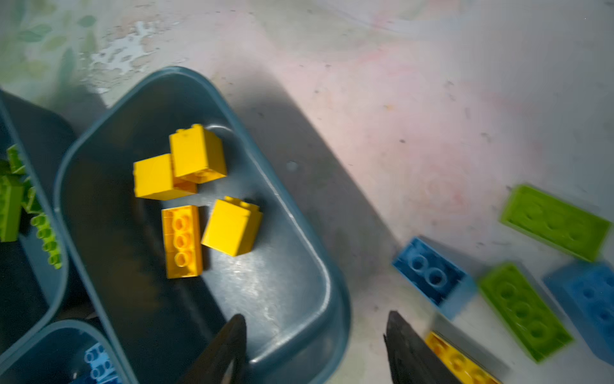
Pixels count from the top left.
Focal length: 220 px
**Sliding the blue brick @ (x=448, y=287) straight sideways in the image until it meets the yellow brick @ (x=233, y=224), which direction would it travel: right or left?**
left

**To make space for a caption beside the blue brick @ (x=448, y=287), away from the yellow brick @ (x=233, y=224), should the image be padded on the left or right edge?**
right

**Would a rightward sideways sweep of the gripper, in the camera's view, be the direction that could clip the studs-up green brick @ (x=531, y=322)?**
yes

